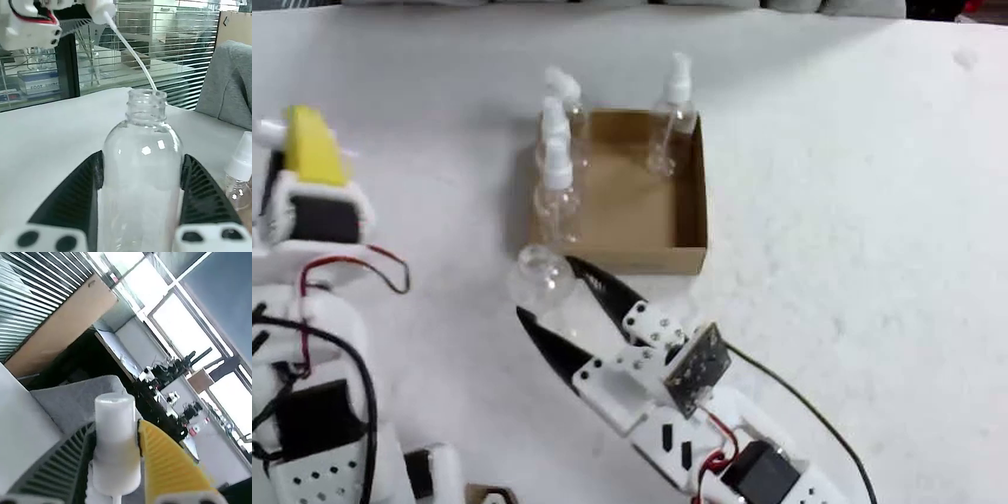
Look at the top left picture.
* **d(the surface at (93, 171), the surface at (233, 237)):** 6.7 centimeters
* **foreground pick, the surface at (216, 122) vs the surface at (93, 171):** The surface at (93, 171)
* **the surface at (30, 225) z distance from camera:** 7.9 centimeters
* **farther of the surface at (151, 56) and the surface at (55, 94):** The surface at (151, 56)
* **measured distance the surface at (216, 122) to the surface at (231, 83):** 16.3 centimeters
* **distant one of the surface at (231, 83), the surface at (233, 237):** The surface at (231, 83)
